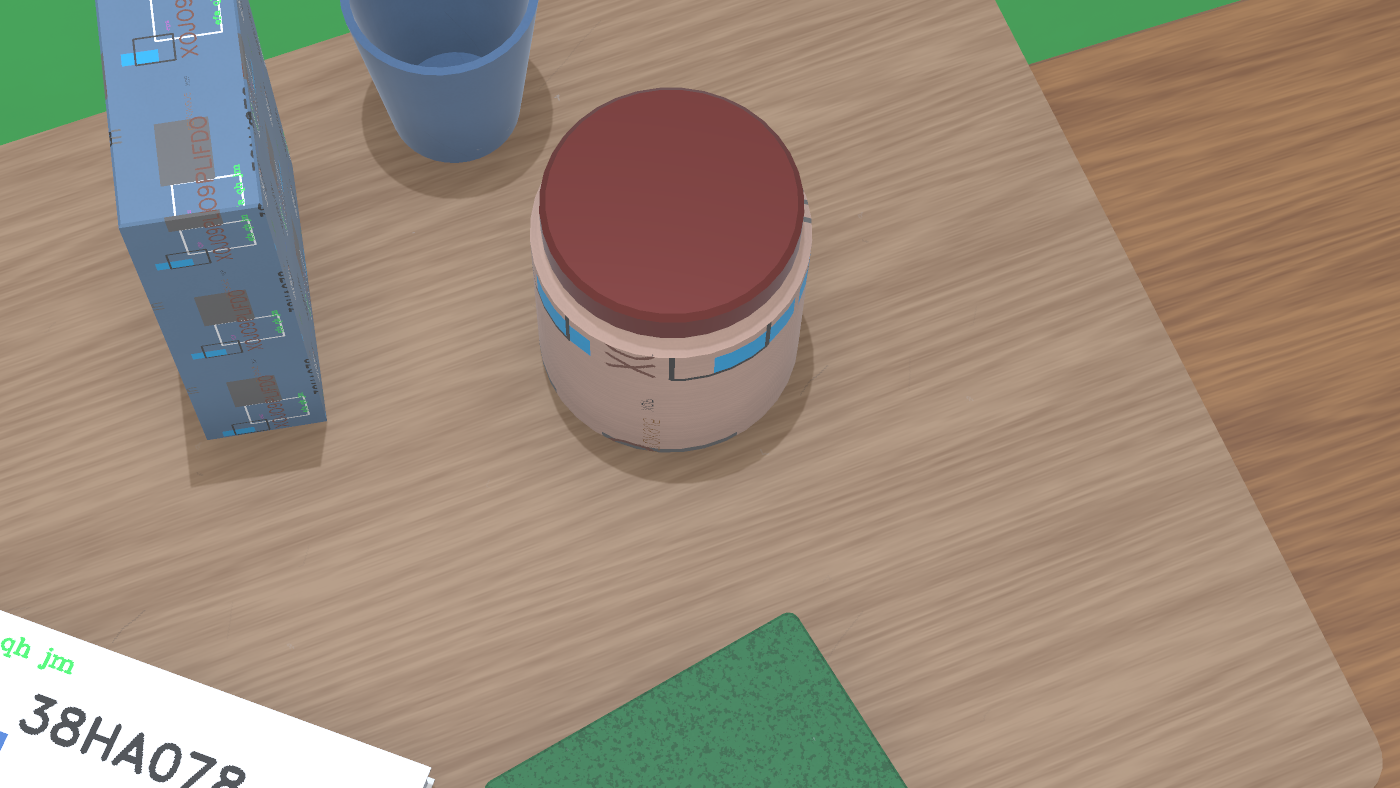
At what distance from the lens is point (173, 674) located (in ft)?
2.600

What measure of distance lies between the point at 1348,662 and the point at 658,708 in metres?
0.230

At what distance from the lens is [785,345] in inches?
31.75

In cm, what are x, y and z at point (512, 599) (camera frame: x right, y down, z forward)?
(-6.1, 6.7, 82.1)

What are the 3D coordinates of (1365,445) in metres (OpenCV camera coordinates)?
(0.226, 0.017, 0.850)

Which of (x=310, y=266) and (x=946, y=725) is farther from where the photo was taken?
(x=310, y=266)

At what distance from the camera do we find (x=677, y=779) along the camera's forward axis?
0.760 m

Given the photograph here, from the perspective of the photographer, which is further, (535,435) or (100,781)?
(535,435)

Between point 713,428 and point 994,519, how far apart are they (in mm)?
99

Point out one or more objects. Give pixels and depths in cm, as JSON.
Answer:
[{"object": "cup", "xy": [450, 96], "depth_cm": 82.8}, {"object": "jar", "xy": [670, 268], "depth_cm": 75.6}]

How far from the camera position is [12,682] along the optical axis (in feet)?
2.593

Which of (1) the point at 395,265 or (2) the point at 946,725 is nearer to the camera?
(2) the point at 946,725

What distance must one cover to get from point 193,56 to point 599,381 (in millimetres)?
166

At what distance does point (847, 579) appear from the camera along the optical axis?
0.826 metres

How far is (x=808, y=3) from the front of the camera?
91.4cm

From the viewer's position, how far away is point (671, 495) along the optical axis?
32.93 inches

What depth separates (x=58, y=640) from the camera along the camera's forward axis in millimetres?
796

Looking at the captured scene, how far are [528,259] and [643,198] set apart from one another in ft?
0.374
